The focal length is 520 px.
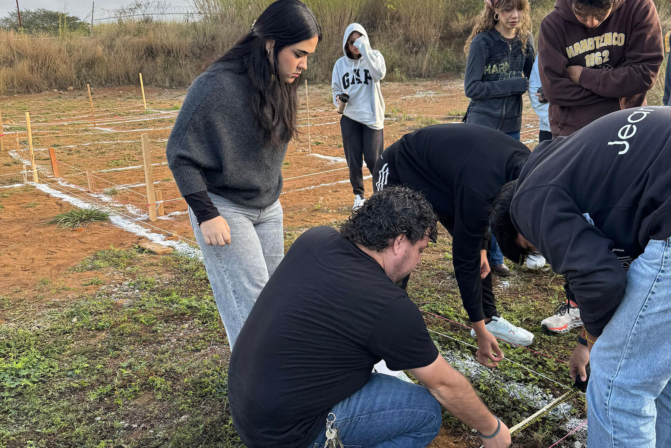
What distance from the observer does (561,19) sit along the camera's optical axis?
116 inches

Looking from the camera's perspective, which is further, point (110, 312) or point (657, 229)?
point (110, 312)

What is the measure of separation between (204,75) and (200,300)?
2162 millimetres

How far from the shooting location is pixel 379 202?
1864mm

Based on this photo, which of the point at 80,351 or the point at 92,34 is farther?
the point at 92,34

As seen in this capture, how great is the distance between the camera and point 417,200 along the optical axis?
6.17ft

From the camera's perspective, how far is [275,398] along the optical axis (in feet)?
5.53

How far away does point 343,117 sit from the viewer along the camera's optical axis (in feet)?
18.1

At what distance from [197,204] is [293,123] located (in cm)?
60

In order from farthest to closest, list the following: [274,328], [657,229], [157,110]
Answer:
[157,110] → [274,328] → [657,229]

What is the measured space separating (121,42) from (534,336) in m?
22.3

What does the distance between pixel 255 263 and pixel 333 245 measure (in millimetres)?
584

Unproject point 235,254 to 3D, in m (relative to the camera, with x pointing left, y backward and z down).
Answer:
(0.42, -2.21, 0.13)

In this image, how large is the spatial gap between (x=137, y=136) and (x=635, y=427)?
11.7 m

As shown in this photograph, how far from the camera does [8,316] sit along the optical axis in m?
3.71

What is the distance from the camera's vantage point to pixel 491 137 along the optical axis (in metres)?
2.37

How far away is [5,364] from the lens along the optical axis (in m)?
3.04

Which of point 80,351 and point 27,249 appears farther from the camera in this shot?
point 27,249

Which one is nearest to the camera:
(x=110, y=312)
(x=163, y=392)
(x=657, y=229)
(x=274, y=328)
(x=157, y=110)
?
(x=657, y=229)

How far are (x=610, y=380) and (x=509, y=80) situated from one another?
283 centimetres

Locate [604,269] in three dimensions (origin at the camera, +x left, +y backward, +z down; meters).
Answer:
(-0.72, -1.41, 0.12)

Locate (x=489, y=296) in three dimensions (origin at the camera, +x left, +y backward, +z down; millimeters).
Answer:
(-898, -3061, 421)

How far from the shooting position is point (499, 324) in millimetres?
3164
